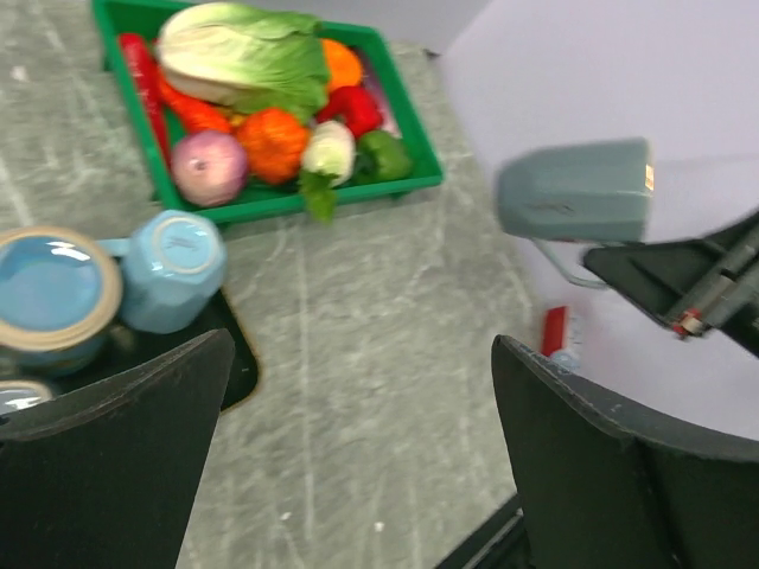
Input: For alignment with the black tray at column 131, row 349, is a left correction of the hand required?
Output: yep
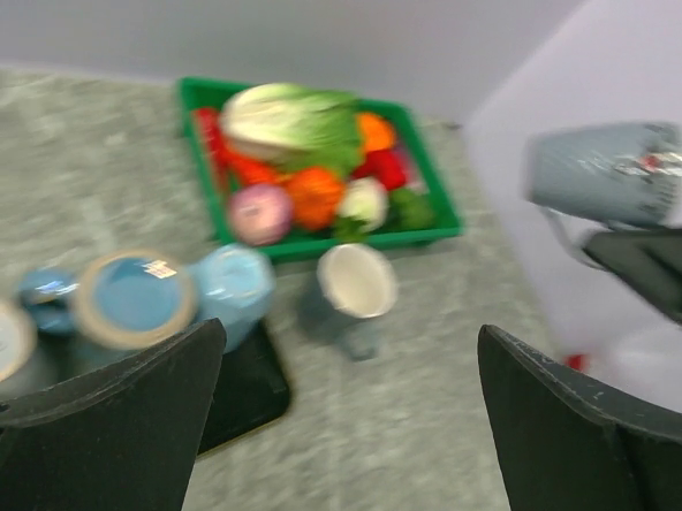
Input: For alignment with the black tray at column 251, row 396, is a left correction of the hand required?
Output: yep
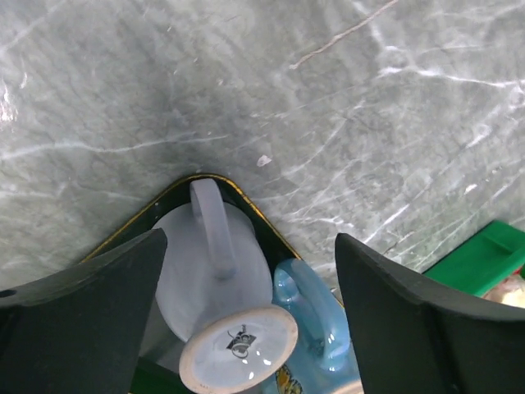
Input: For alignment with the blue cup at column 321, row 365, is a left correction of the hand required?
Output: nope
